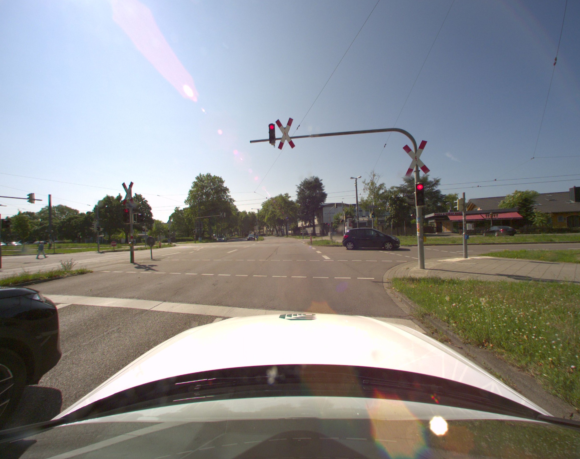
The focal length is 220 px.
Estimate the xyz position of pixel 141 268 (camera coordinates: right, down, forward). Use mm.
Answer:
(-6708, 1754, 10246)

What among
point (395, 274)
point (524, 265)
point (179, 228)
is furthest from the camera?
point (179, 228)

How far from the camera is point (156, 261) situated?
42.7 feet

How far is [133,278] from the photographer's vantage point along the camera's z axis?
308 inches

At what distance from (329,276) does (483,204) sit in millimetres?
53492

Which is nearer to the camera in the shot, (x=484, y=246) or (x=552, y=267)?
(x=552, y=267)

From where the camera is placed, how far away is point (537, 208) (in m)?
38.4

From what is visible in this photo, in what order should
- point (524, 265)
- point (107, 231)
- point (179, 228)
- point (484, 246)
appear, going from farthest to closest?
point (179, 228) → point (107, 231) → point (484, 246) → point (524, 265)

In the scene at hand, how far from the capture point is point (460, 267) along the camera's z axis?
8.15 m

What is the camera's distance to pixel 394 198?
41729 millimetres

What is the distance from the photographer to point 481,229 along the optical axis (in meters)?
35.1

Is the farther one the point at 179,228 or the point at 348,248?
the point at 179,228

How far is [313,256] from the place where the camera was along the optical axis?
519 inches

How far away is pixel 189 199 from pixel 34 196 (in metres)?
41.8

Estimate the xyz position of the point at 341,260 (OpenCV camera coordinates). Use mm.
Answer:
(2563, 1520, 10892)

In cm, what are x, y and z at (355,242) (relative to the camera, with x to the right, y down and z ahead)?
(480, 90, 1610)

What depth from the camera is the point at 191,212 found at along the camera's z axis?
59.3 meters

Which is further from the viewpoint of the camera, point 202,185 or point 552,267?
point 202,185

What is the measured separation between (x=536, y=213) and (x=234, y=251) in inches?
1828

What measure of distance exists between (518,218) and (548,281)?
45632 mm

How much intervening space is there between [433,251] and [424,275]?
9292mm

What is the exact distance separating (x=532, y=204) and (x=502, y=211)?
5498 millimetres

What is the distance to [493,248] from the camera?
45.3 ft
